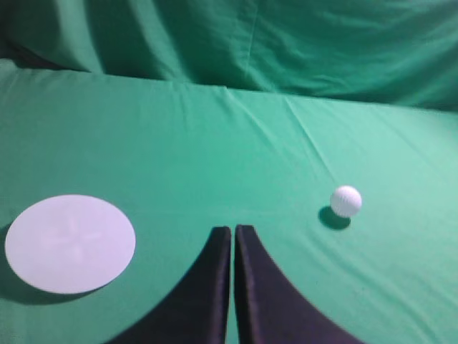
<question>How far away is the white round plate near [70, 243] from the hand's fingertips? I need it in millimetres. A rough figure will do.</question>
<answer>283 mm</answer>
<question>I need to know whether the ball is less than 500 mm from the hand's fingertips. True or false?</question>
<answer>true</answer>
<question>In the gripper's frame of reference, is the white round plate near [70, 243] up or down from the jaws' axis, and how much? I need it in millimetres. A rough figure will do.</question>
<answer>129 mm down</answer>
